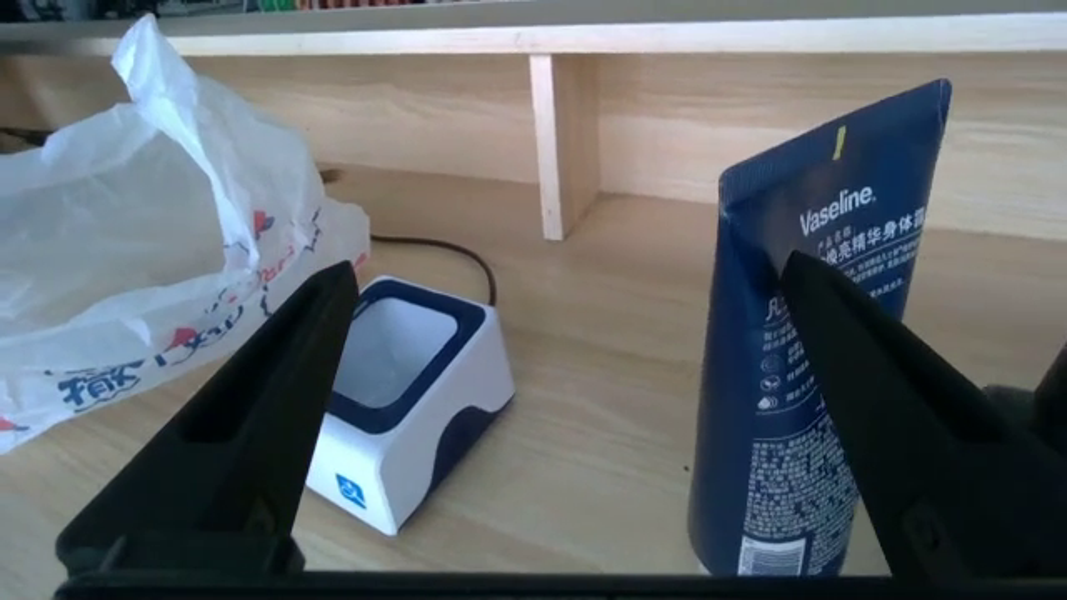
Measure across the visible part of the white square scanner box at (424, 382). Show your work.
Actual span: about 12.0 cm
Edges: (381, 530), (451, 295)
Apparent span = sqrt((451 - 381)^2 + (530 - 295)^2) = 245 px
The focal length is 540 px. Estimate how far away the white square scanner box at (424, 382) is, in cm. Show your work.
Depth = focal length * actual span / apparent span = 540 * 12.0 / 245 = 26.4 cm
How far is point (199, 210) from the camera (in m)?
0.487
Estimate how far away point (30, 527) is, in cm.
28.1
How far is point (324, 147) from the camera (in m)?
0.673
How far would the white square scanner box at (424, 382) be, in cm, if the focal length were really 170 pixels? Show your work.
Depth = focal length * actual span / apparent span = 170 * 12.0 / 245 = 8.3 cm
